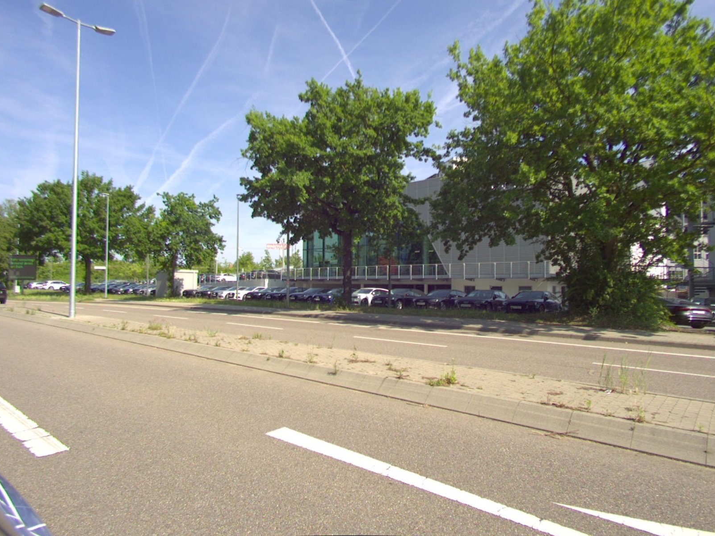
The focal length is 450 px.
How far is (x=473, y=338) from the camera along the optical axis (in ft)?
42.6

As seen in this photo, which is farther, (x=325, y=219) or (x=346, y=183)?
(x=325, y=219)

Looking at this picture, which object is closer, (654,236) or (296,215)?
(654,236)

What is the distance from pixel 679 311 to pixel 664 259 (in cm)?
357

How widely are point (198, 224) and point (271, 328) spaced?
925 inches

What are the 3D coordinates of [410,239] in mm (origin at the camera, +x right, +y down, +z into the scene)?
(2686, -1401, 22365)

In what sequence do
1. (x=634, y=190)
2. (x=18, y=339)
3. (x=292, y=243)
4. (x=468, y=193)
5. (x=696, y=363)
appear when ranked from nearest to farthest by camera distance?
(x=696, y=363) < (x=18, y=339) < (x=468, y=193) < (x=634, y=190) < (x=292, y=243)

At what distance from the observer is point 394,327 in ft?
55.8

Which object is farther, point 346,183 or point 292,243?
point 292,243

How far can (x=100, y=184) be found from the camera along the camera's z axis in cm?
5165

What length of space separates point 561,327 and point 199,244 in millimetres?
32130

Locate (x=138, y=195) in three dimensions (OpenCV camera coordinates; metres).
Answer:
(-27.11, -8.67, 54.90)

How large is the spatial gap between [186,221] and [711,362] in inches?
1347

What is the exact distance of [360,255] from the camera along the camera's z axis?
24.8 m

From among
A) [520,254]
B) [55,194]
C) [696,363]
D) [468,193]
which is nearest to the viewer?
[696,363]

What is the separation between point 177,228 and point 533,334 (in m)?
29.4

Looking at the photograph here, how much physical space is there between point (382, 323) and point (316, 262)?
177 ft

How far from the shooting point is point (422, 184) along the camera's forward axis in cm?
4326

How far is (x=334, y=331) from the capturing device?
14.4m

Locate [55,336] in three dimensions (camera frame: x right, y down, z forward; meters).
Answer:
(-7.99, 1.76, 11.74)

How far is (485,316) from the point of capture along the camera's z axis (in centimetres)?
1884

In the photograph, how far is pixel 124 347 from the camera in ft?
31.3

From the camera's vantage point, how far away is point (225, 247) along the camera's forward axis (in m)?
37.7
